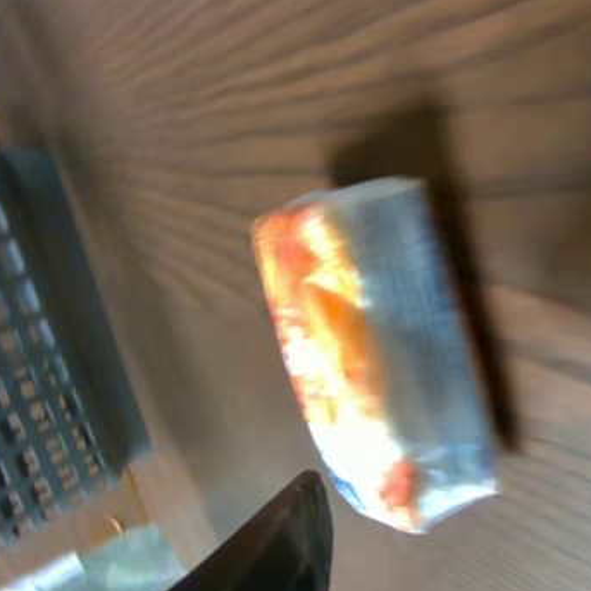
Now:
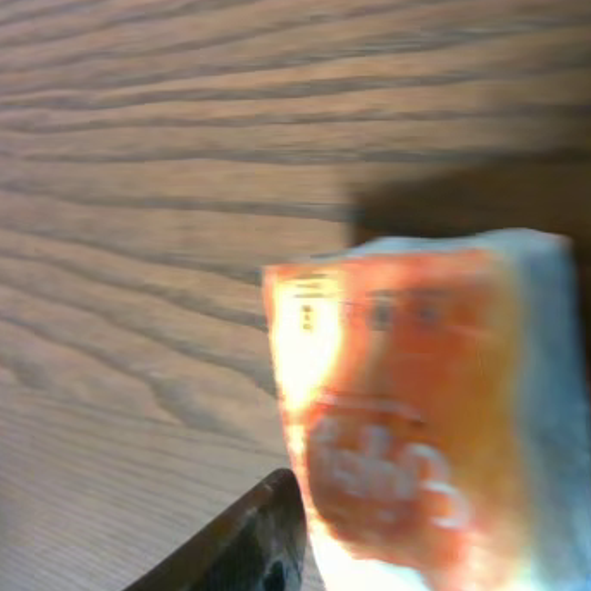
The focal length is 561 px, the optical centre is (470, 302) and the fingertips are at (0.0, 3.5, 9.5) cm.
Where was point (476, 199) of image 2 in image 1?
[389, 151]
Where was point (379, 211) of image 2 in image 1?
[342, 166]
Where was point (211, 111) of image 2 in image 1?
[248, 100]
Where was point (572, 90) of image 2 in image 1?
[425, 56]
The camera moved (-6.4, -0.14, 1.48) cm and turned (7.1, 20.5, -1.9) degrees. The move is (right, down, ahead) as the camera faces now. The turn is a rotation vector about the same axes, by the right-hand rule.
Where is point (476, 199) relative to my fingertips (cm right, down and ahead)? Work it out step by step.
Match in image 1: (389, 151)
Lens distortion: small
With the camera's turn undone = (389, 151) rotated by (-7.1, -20.5, 1.9) degrees = (173, 204)
Disparity in x = 173 - 476 = -303 px
Pixels from centre = 173 - 470 = -297 px
Depth = (focal length × move right - pixels from centre × move ahead) / disparity = (561 × (-6.4) - (-297) × 1.48) / (-303) = (-3590.4 - (-439.56)) / (-303) = -3150.84 / (-303) = 10.4 cm
Right of the camera = (x - centre x) × depth / focal length = (476 - 470) × 10.4 / 561 = 0.1 cm
Down from the camera = (y - centre y) × depth / focal length = (199 - 302) × 10.4 / 561 = -1.9 cm
Offset = (right, down, depth) - fingertips = (0.1, -1.9, 10.4) - (0.0, 3.5, 9.5) = (0.1, -5.4, 0.9) cm
If I closed now, would that point be between the fingertips? no
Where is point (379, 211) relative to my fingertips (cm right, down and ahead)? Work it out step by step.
Match in image 1: (342, 166)
Lens distortion: small
With the camera's turn undone = (342, 166) rotated by (-7.1, -20.5, 1.9) degrees = (112, 214)
Disparity in x = 112 - 379 = -267 px
Pixels from centre = 112 - 470 = -358 px
Depth = (focal length × move right - pixels from centre × move ahead) / disparity = (561 × (-6.4) - (-358) × 1.48) / (-267) = (-3590.4 - (-529.84)) / (-267) = -3060.56 / (-267) = 11.5 cm
Right of the camera = (x - centre x) × depth / focal length = (379 - 470) × 11.5 / 561 = -1.9 cm
Down from the camera = (y - centre y) × depth / focal length = (211 - 302) × 11.5 / 561 = -1.9 cm
Offset = (right, down, depth) - fingertips = (-1.9, -1.9, 11.5) - (0.0, 3.5, 9.5) = (-1.9, -5.4, 2.0) cm
If I closed now, would that point be between the fingertips? no
